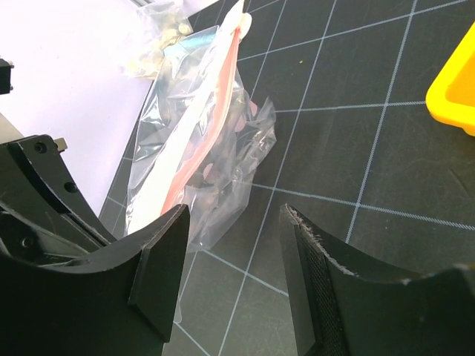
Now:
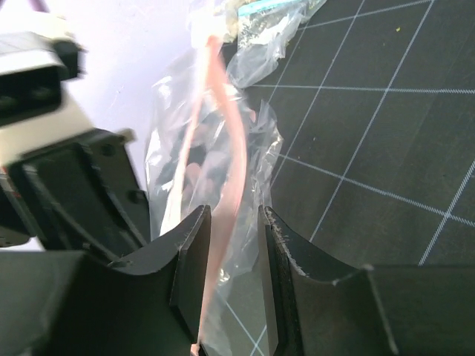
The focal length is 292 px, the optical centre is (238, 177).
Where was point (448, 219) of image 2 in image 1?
[359, 208]
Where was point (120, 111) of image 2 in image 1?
hidden
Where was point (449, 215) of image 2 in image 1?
[359, 205]
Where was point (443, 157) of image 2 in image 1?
[348, 159]
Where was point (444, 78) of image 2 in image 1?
[339, 98]
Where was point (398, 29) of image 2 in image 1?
[301, 61]
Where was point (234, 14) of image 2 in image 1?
[160, 54]
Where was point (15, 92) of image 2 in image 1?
out of view
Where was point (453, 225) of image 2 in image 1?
[363, 212]
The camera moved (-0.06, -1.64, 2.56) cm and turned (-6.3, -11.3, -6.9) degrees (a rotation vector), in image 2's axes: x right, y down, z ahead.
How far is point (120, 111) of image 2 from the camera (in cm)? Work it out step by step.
Same point in image 1: hidden, so can't triangulate
Depth by eye: about 73.5 cm
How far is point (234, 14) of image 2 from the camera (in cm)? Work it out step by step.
Same point in image 1: (160, 54)
Lens distortion: small
With the camera's turn undone = (160, 54) rotated by (6.3, 11.3, 6.9) degrees = (234, 13)
Disparity in y = 13 - 14 = -1 px, too small to triangulate
Depth by eye: about 63.3 cm
